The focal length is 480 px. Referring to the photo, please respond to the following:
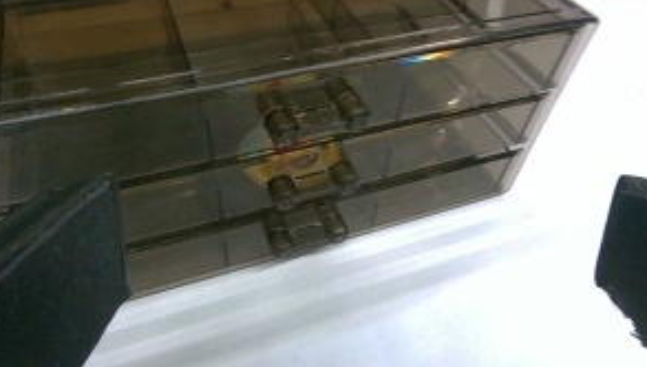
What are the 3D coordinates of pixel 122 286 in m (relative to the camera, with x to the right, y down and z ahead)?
(-0.036, 0.018, 0.085)

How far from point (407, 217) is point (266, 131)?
0.338 ft

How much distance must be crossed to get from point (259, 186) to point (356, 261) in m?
0.07

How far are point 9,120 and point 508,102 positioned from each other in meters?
0.18

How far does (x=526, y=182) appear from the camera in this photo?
0.876ft

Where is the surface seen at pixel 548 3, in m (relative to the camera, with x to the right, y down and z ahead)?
(0.090, -0.072, 0.190)

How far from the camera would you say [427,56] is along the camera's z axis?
165mm

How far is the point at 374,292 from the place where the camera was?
21.4 cm

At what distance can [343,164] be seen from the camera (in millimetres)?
189

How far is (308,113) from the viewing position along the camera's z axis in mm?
160

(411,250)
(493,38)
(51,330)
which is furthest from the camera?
(411,250)

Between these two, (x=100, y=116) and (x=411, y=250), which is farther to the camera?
(x=411, y=250)

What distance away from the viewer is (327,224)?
20.9 centimetres

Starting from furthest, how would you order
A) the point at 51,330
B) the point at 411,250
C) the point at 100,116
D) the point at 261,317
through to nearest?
1. the point at 411,250
2. the point at 261,317
3. the point at 100,116
4. the point at 51,330

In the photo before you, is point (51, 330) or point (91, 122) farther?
point (91, 122)

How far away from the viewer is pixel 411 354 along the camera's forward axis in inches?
7.77

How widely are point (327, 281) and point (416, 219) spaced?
5.8 cm

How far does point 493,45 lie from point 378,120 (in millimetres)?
49

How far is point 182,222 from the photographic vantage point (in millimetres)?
179

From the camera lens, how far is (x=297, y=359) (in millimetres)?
192

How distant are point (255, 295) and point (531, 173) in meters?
0.17

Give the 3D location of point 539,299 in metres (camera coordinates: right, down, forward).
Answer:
(0.098, 0.052, 0.219)
